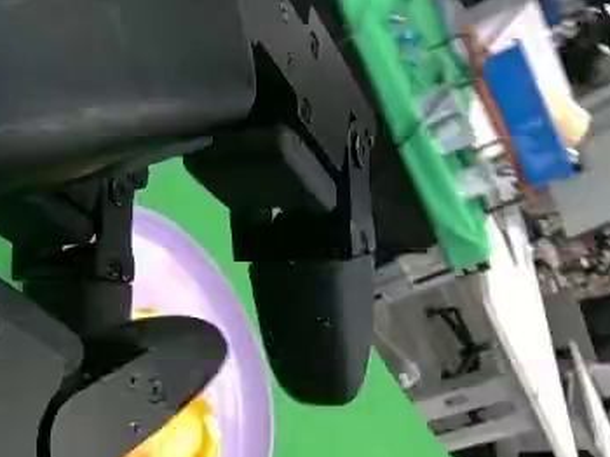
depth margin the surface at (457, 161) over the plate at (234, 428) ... 74.2 cm
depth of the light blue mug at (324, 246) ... Not in the image
